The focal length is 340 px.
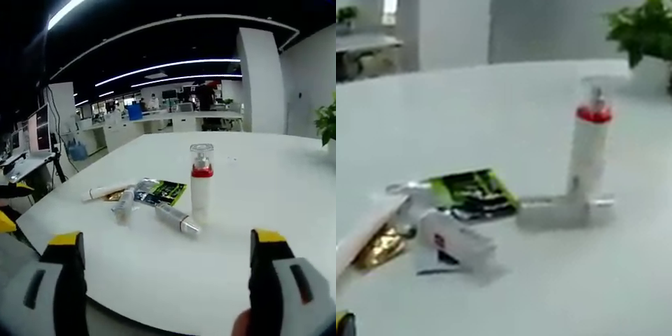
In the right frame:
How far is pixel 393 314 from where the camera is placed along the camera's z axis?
0.274m

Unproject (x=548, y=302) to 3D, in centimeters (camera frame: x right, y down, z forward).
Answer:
(4.0, 12.4, 29.5)

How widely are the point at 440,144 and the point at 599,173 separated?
0.306 meters

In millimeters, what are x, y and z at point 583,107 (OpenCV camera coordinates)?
(94, -72, 393)

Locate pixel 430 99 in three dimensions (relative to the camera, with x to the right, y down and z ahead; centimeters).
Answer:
(-19.3, -17.9, 87.1)

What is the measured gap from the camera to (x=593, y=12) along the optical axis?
264.5 centimetres

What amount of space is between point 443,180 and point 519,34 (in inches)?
127.53

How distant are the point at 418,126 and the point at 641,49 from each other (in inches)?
28.77

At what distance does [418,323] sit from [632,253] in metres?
0.239

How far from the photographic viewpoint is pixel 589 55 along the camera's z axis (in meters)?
2.827

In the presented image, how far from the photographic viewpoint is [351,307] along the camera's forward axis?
0.274 meters

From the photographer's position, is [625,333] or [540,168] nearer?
[625,333]

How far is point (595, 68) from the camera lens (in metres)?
1.416

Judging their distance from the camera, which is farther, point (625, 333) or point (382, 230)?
point (382, 230)

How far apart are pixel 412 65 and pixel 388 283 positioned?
9.247 ft

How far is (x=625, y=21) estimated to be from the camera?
40.27 inches

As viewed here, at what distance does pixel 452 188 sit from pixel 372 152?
20.0 centimetres

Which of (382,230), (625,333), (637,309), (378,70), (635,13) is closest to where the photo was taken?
(625,333)

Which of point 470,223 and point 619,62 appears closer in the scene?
point 470,223

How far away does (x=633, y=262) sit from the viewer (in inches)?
13.48

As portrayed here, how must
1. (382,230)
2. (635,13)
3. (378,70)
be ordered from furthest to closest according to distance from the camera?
(378,70) > (635,13) > (382,230)

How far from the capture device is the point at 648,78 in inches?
40.01

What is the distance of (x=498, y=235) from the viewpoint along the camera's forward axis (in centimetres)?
38.5
